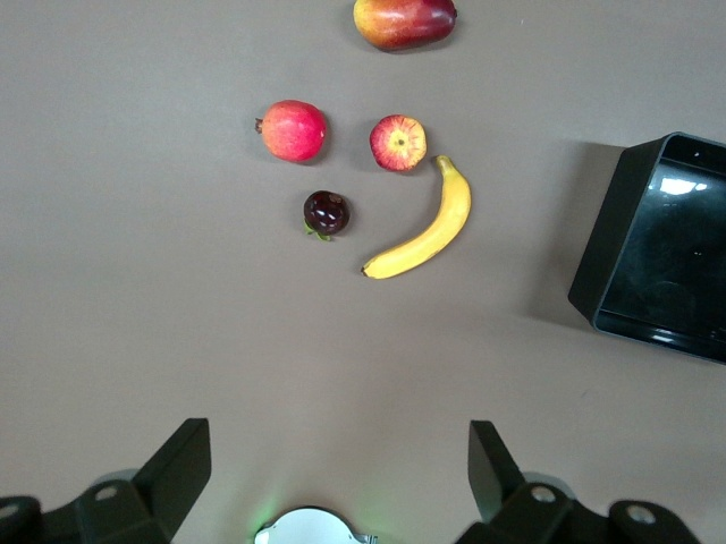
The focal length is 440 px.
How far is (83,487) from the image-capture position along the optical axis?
2.430ft

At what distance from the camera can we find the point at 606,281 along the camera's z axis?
1.729ft

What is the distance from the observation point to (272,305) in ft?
2.140

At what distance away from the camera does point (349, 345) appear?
2.168 feet

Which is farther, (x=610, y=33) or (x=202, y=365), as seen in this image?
(x=202, y=365)

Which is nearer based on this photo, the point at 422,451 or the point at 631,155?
the point at 631,155

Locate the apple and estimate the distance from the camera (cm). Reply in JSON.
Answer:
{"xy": [398, 142], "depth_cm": 53.1}

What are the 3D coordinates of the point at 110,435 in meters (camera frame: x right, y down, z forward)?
(-0.421, 0.261, 0.716)

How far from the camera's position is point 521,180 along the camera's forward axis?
1.957ft

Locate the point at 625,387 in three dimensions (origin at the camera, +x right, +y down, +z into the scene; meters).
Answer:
(0.390, 0.166, 0.657)

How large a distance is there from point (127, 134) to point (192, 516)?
2.049 feet

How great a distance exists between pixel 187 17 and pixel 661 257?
71.9 cm

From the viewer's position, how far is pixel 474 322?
0.644 meters

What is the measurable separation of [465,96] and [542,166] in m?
0.139

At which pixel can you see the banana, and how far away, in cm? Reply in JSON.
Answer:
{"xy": [444, 228], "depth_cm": 57.8}

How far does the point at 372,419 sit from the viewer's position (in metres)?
0.688

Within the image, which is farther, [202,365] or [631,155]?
[202,365]

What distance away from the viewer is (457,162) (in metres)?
0.595

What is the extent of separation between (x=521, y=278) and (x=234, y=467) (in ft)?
1.791

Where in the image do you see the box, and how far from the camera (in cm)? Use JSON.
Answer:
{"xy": [600, 261], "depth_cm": 55.6}
